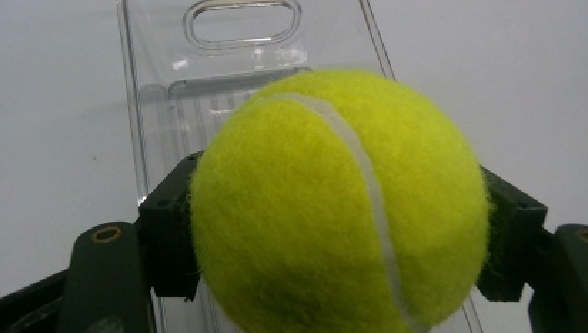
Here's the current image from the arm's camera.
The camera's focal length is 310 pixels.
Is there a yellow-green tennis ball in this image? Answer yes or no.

yes

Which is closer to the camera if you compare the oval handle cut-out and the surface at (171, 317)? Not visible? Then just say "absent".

the surface at (171, 317)

